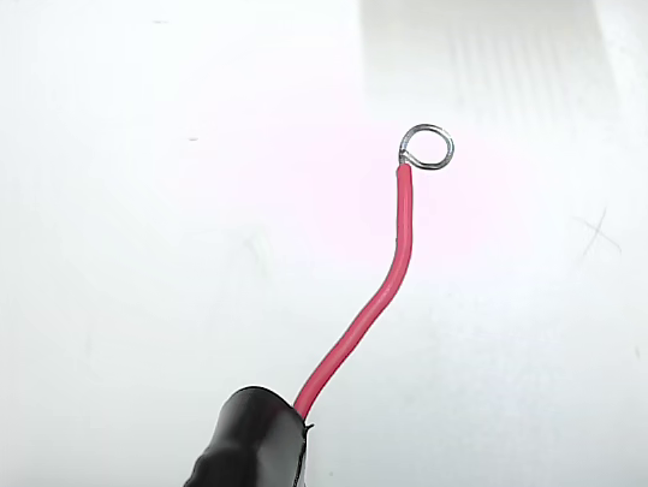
[request] Along the viewing direction, how far away is pixel 600,434? Answer in inches.
[reply] 8.8 in.
[request] From this vantage point, how far off is pixel 147,112? Answer in inches.
[reply] 11.0 in.
[request] I want the one farther from the camera, pixel 237,72 or pixel 138,417.
[reply] Pixel 237,72.
[request] From this vantage point, how far off is pixel 493,208? Answer in inches.
[reply] 10.0 in.
